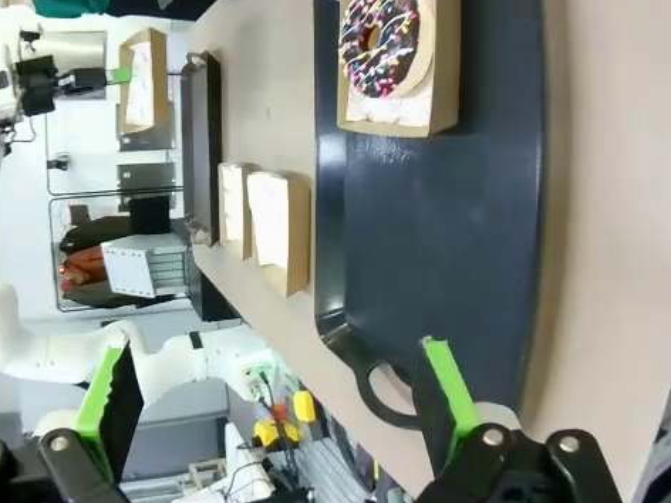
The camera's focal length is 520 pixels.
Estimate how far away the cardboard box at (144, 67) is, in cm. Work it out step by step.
True size ≈ 14.4 cm
Endpoints: (144, 30), (144, 130)
Size in the image = 130 − 30 = 100 px
Depth = focal length × true size / size in the image = 520 × 14.4 / 100 = 74.9 cm
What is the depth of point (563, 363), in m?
0.267
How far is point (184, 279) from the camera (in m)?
2.294
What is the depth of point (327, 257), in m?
0.526
